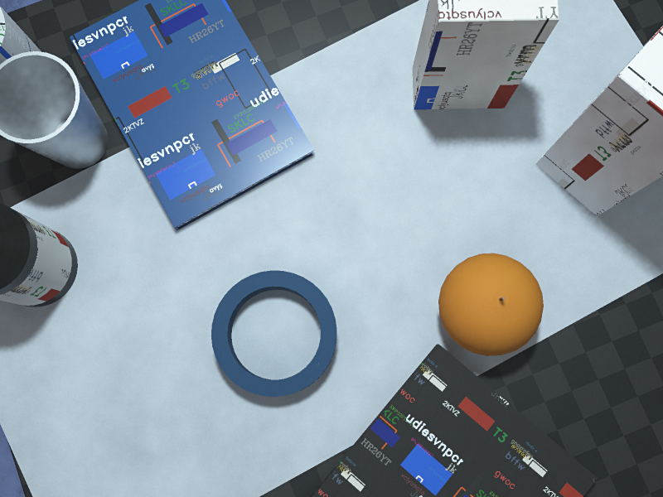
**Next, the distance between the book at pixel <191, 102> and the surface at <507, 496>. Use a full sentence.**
The distance of the book at pixel <191, 102> from the surface at <507, 496> is about 0.423 m.

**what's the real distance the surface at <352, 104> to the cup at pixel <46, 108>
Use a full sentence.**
Between the surface at <352, 104> and the cup at pixel <46, 108>, the distance is 0.263 m.

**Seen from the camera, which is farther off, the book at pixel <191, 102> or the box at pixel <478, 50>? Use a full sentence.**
Checking the book at pixel <191, 102> against the box at pixel <478, 50>, the farther from the camera turns out to be the book.

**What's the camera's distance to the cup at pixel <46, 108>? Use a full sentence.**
The estimated depth of the cup at pixel <46, 108> from the camera is 0.627 m.

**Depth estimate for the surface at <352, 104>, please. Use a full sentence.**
The estimated depth of the surface at <352, 104> from the camera is 0.660 m.

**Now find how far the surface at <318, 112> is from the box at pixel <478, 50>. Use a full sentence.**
As the crow flies, the box at pixel <478, 50> to the surface at <318, 112> is 0.170 m.

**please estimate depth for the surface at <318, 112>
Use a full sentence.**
In this image, the depth of the surface at <318, 112> is roughly 0.659 m.

